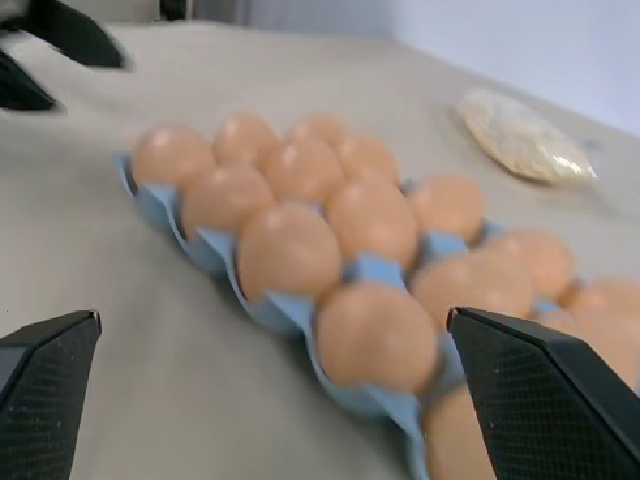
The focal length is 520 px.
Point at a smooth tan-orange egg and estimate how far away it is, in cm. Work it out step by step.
Position in the image: (376, 333)
Opposite edges: (317, 329), (436, 342)
Apparent span = sqrt((436 - 317)^2 + (342 - 329)^2) = 120 px
Physical span ≈ 4.2 cm
Depth = focal length * physical span / apparent span = 520 * 4.2 / 120 = 18.2 cm
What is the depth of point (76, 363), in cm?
9.0
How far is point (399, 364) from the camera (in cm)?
16.9
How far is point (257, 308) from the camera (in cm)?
20.2
